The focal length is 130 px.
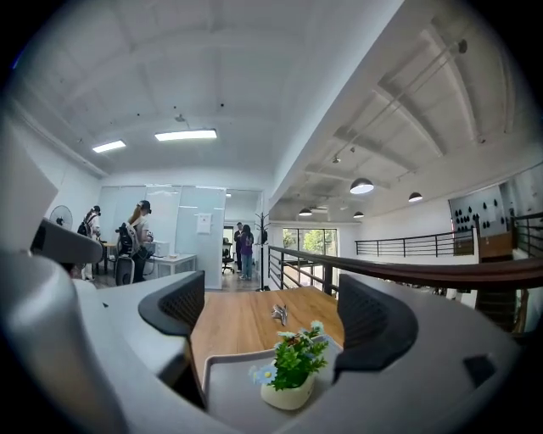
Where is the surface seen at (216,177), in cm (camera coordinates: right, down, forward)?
(-137.4, -92.5, 309.7)

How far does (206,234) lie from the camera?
9.119ft

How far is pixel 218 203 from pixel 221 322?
285.1cm

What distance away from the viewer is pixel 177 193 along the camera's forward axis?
2.82m

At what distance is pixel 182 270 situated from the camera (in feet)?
8.14

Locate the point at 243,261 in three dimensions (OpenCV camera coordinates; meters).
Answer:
(-0.806, 1.433, 3.632)

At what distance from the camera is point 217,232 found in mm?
2839

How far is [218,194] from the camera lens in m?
3.04

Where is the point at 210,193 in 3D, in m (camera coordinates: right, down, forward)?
(-1.475, -0.492, 3.002)

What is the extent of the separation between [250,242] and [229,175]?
6.354ft

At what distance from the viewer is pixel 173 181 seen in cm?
284.5

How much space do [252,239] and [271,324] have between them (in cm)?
332.9

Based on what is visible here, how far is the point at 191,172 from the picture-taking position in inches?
117.86

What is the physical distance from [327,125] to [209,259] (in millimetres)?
3176

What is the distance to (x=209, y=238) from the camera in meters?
2.77

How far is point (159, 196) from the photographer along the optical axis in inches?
107.25
